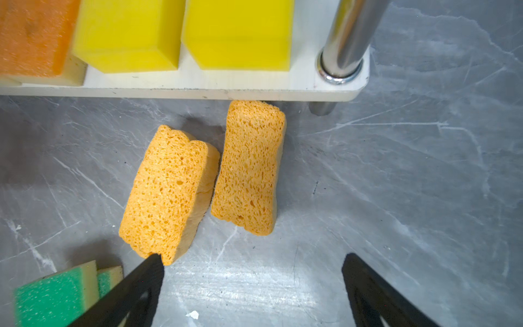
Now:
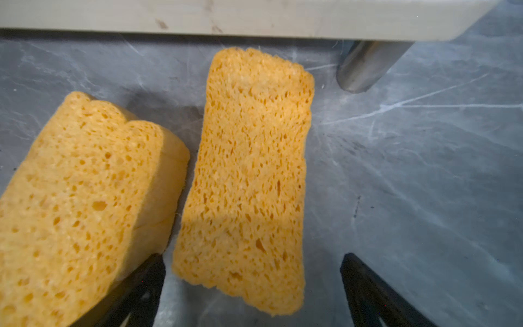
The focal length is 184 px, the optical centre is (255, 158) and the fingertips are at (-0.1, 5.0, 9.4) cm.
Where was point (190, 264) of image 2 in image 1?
[219, 211]
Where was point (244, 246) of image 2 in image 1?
[244, 203]
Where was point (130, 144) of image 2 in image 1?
[192, 152]
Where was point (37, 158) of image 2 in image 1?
[148, 159]
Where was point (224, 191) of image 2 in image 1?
[235, 176]
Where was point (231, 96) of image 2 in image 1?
[239, 125]
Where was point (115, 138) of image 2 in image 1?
[184, 149]
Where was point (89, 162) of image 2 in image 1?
[173, 161]
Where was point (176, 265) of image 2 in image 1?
[212, 211]
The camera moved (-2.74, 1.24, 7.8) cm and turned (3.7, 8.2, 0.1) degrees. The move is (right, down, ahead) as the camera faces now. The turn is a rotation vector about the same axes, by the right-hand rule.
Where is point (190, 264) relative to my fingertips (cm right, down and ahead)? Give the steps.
In image 1: (219, 211)
Lens distortion: small
With the camera's turn undone = (219, 211) rotated by (-3.7, -8.2, -0.1) degrees = (190, 227)
Parallax in y = 227 - 264 = -37 px
Pixels from centre = 227 - 158 = 69 px
Depth = (focal length · move down - pixels from centre · move ahead) / parallax = (184 · 1.24 - 69 · 7.8) / (-37) = (228.16 - 538.2) / (-37) = -310.04 / (-37) = 8.4 cm
Right of the camera ≈ -3.0 cm
Down from the camera ≈ 4.6 cm
Offset = (right, down, depth) - fingertips = (-3.0, 4.6, 8.4) - (-0.1, 5.0, 9.4) = (-2.9, -0.4, -1.0) cm
Between the fingers? maybe
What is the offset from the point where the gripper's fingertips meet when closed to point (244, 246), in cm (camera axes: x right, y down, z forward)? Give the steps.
In image 1: (244, 203)
Lens distortion: small
With the camera's turn undone = (244, 203) rotated by (-3.7, -8.2, -0.1) degrees = (217, 217)
Parallax in y = 217 - 246 = -29 px
Pixels from centre = 217 - 158 = 59 px
Depth = (focal length · move down - pixels from centre · move ahead) / parallax = (184 · 1.24 - 59 · 7.8) / (-29) = (228.16 - 460.2) / (-29) = -232.04 / (-29) = 8.0 cm
Right of the camera ≈ -0.5 cm
Down from the camera ≈ 3.6 cm
Offset = (right, down, depth) - fingertips = (-0.5, 3.6, 8.0) - (-0.1, 5.0, 9.4) = (-0.4, -1.4, -1.4) cm
Between the fingers? no
